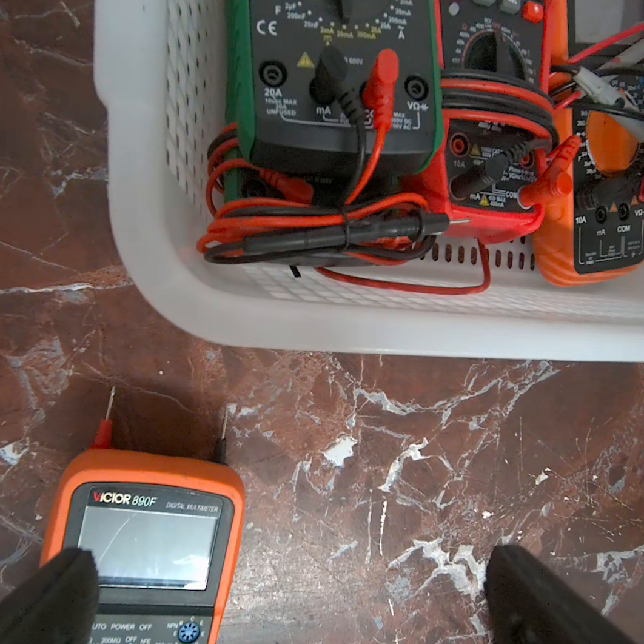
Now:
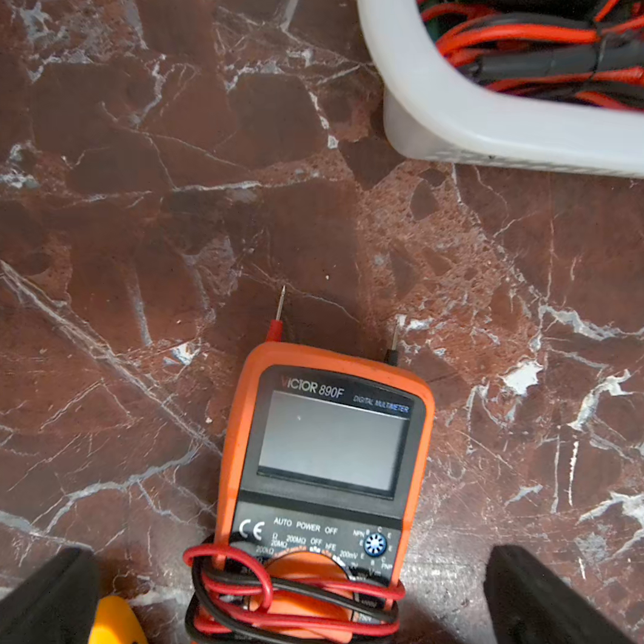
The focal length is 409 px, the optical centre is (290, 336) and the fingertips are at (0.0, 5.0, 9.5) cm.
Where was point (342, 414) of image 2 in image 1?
[155, 521]
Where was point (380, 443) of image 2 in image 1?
[192, 542]
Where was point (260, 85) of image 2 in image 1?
[90, 191]
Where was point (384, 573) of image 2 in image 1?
out of view
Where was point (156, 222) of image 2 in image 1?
out of view
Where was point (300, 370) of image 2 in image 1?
[113, 485]
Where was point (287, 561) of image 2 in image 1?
out of view
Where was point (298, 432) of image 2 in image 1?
[111, 541]
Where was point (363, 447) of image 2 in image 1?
[175, 547]
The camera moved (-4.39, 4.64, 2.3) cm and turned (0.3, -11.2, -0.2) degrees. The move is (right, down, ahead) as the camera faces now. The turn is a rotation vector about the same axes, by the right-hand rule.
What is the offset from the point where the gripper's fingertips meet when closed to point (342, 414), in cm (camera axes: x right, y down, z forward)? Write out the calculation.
In image 1: (155, 521)
Lens distortion: small
Without the rotation = (155, 521) rotated by (-0.3, 11.2, 0.2) degrees = (238, 515)
Shift in x = 238 - 342 = -104 px
Pixels from centre = 238 - 290 = -52 px
Depth = (focal length · move right - pixels from centre · move ahead) / shift = (409 · (-4.39) - (-52) · 2.3) / (-104) = (-1795.51 - (-119.6)) / (-104) = -1675.91 / (-104) = 16.1 cm
Right of the camera ≈ 2.1 cm
Down from the camera ≈ 2.9 cm
Offset = (right, down, depth) - fingertips = (2.1, 2.9, 16.1) - (0.0, 5.0, 9.5) = (2.1, -2.1, 6.6) cm
Between the fingers? no
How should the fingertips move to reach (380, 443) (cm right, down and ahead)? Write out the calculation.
In image 1: (192, 542)
Lens distortion: small
Without the rotation = (192, 542) rotated by (-0.3, 11.2, 0.2) degrees = (273, 539)
Shift in x = 273 - 380 = -107 px
Pixels from centre = 273 - 290 = -17 px
Depth = (focal length · move right - pixels from centre · move ahead) / shift = (409 · (-4.39) - (-17) · 2.3) / (-107) = (-1795.51 - (-39.1)) / (-107) = -1756.41 / (-107) = 16.4 cm
Right of the camera ≈ 3.6 cm
Down from the camera ≈ 4.0 cm
Offset = (right, down, depth) - fingertips = (3.6, 4.0, 16.4) - (0.0, 5.0, 9.5) = (3.6, -1.0, 6.9) cm
Between the fingers? no
